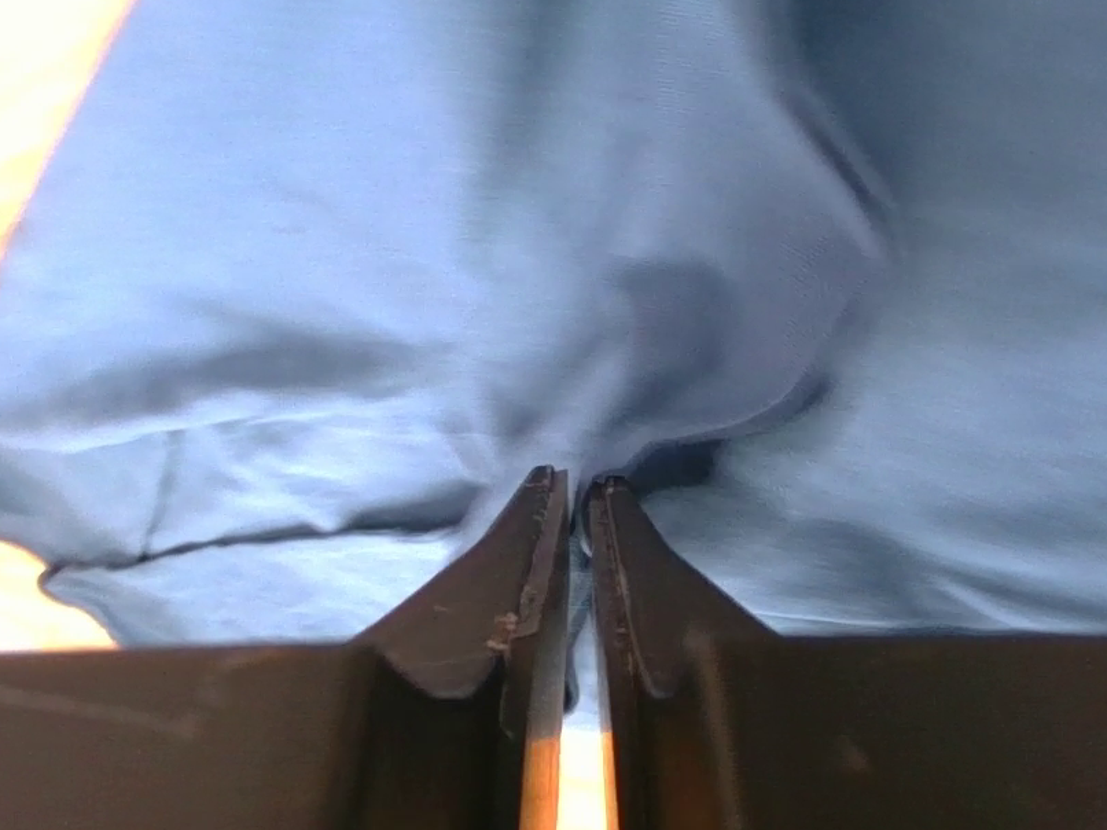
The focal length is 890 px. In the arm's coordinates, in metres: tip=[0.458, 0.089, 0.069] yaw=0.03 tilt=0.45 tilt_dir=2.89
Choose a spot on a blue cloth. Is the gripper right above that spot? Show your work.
Blue cloth: at (905, 204)
Spot straight below the gripper: (666, 333)
Offset right in the image ≈ 0.037 m
Offset up in the image ≈ 0.035 m
Image right, in the arm's axes = (cos(yaw), sin(yaw)) = (cos(0.03), sin(0.03)) = (1.000, 0.030)
Image up, in the arm's axes = (-sin(yaw), cos(yaw)) = (-0.030, 1.000)
Move = offset right × image right + offset up × image up = 0.037 × (1.000, 0.030) + 0.035 × (-0.030, 1.000) = (0.036, 0.036) m
New position = tip + move = (0.458, 0.089) + (0.036, 0.036) = (0.494, 0.125) m
Distance to move = √(0.036² + 0.036²) = 0.051 m
Lined up (within 0.02 m)? 0.051 ≥ 0.02, so no
